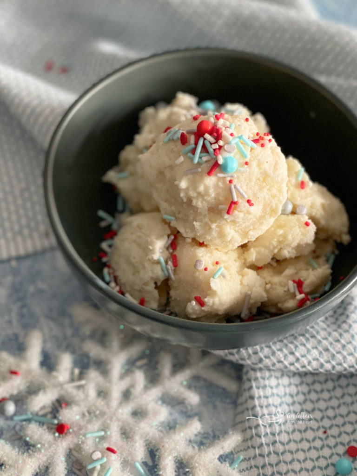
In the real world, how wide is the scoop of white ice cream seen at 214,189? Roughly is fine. 0.06 meters
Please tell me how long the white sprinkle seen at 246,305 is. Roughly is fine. Estimated 0.01 meters.
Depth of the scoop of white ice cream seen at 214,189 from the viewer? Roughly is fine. The scoop of white ice cream seen at 214,189 sits about 0.28 meters away.
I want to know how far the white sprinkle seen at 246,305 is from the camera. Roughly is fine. I'd estimate 0.30 meters.
